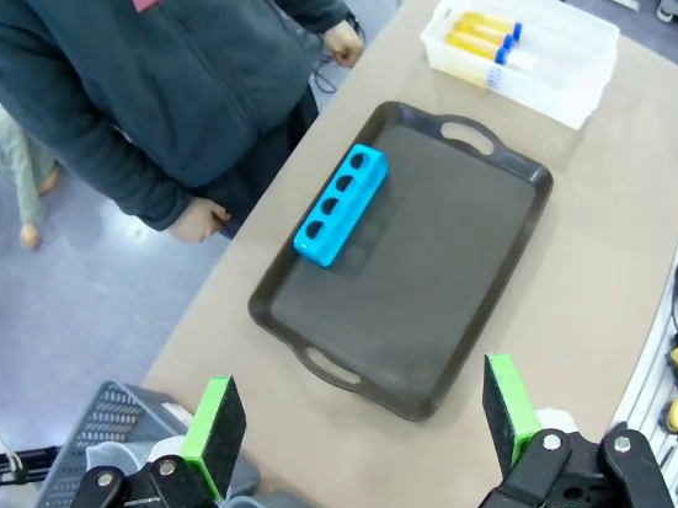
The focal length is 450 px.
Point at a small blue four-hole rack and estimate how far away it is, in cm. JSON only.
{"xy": [341, 202], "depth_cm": 58.4}
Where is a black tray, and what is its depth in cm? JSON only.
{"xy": [444, 277], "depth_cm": 57.7}
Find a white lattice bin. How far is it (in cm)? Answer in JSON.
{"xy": [561, 55], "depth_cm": 64.7}
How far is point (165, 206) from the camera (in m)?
0.701
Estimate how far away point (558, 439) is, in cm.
8.6
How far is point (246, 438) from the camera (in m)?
0.572
